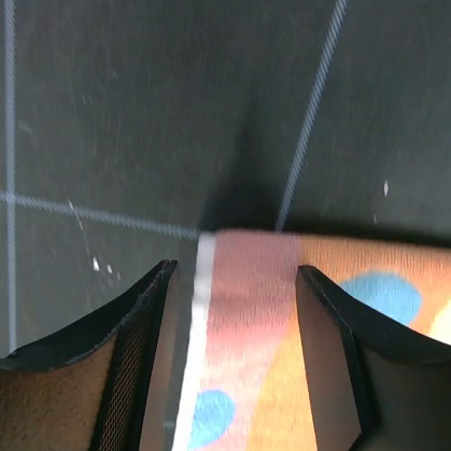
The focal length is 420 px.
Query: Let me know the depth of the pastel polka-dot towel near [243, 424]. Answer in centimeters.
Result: 19.6 centimetres
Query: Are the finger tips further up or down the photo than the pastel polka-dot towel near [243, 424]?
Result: up
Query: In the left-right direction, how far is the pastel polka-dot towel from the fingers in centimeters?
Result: right 0.2 centimetres
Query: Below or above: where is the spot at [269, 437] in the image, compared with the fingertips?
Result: below
